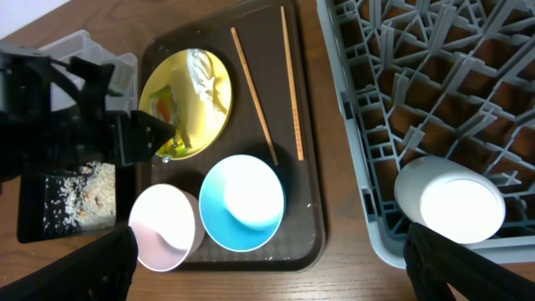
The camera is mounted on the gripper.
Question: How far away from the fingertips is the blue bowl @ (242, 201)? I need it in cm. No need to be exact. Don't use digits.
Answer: Twenty-nine centimetres.

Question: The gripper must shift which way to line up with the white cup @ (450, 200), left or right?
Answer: Right.

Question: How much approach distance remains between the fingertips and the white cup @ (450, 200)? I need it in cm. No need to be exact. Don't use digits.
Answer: Ten centimetres.

